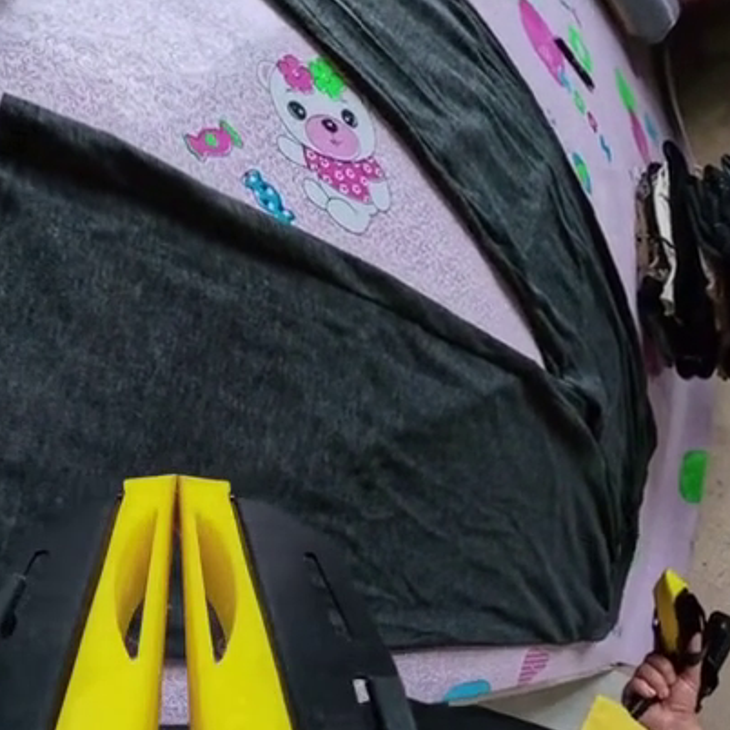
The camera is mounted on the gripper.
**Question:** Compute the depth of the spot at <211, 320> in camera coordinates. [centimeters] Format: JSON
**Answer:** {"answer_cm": 27}

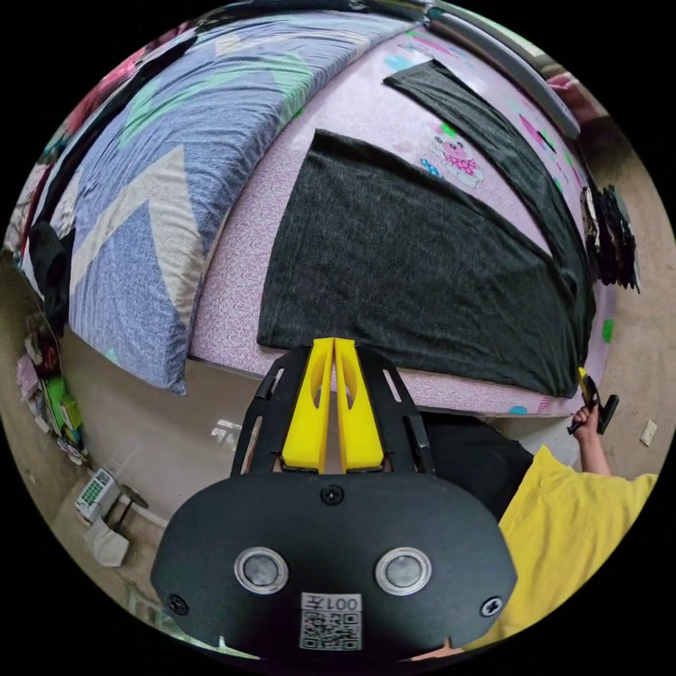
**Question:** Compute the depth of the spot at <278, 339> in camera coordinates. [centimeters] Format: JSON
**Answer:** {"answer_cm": 20}

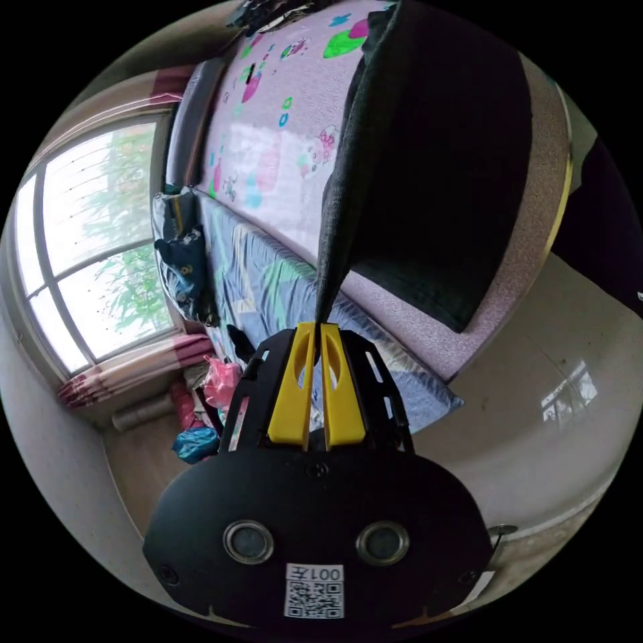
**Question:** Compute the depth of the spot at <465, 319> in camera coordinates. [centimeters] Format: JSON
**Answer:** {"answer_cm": 21}

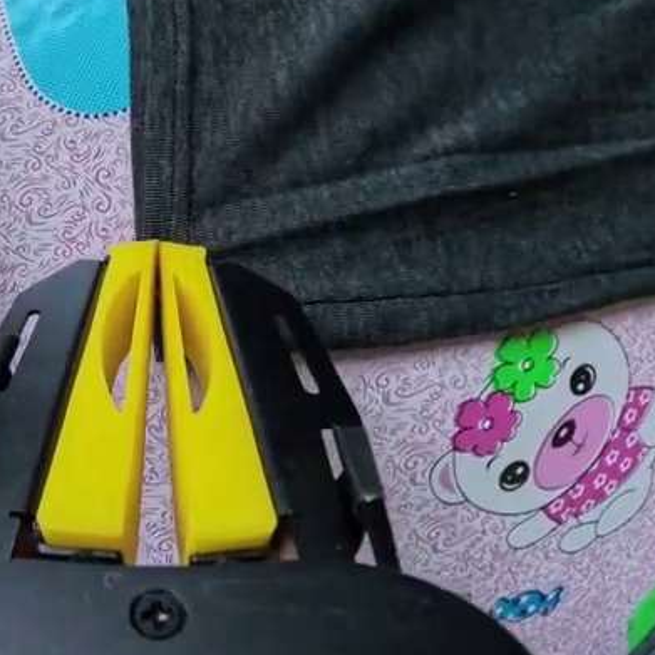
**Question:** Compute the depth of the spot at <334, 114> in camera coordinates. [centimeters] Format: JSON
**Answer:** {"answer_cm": 16}

